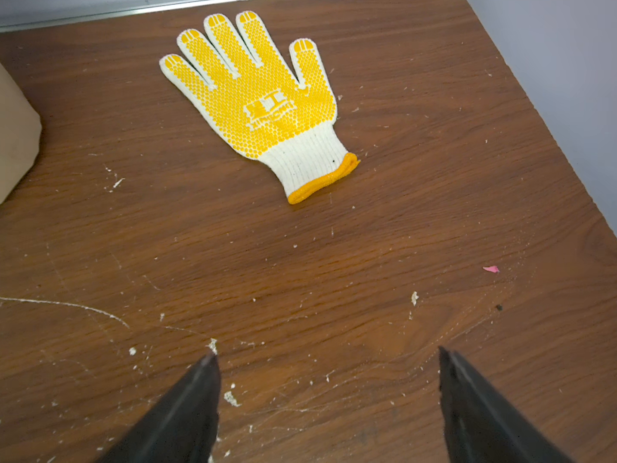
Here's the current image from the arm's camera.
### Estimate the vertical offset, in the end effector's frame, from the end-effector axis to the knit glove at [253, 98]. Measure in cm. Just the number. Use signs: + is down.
-4.8

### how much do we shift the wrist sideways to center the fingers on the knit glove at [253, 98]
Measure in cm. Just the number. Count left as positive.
7.1

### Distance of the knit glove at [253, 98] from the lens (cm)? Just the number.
29.4

